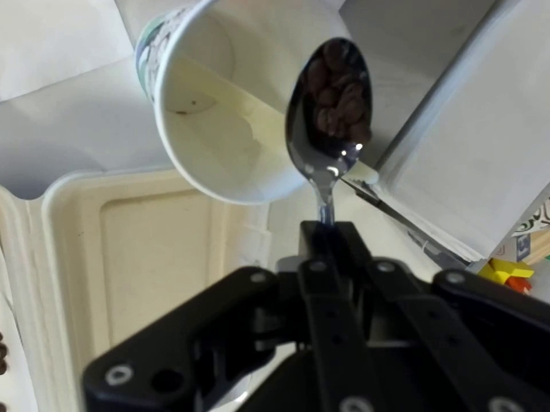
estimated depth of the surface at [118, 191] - 0.269 metres.
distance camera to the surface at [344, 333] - 0.091 metres.
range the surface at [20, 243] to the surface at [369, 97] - 0.193 metres.
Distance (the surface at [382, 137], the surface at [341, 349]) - 0.157 metres.
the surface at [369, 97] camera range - 0.160 metres.
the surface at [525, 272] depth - 0.461 metres.
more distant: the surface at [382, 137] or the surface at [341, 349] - The surface at [382, 137].
